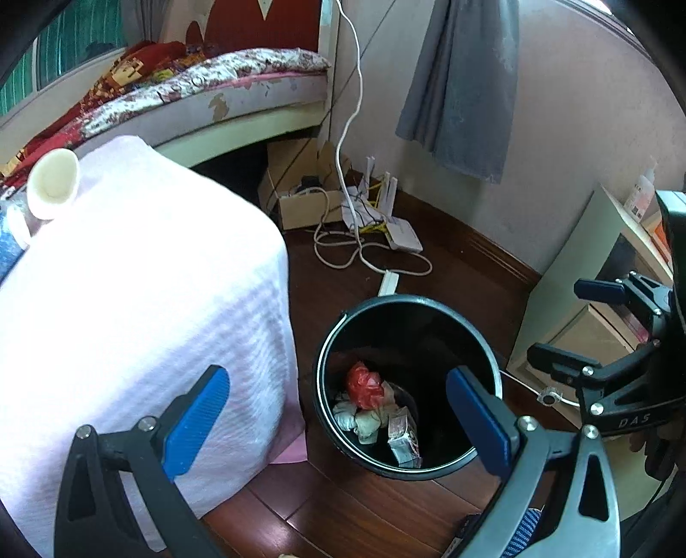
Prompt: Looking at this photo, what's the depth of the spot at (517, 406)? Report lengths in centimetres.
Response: about 49.3 centimetres

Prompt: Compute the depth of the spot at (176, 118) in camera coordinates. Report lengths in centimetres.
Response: about 44.4 centimetres

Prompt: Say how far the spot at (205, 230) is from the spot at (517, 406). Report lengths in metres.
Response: about 0.706 metres

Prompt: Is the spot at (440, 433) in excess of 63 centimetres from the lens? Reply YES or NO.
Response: NO

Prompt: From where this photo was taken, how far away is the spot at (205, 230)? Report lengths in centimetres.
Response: about 12.4 centimetres

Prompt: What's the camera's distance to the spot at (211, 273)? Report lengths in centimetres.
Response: about 11.3 centimetres

